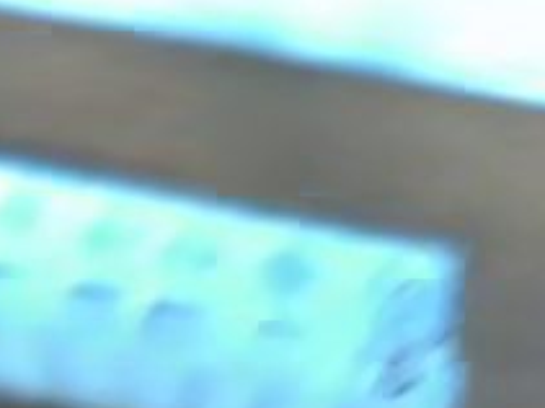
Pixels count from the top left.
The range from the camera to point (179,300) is 0.251 metres.
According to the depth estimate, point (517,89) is 0.413 metres from the camera.
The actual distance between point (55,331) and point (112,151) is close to 0.137 metres.
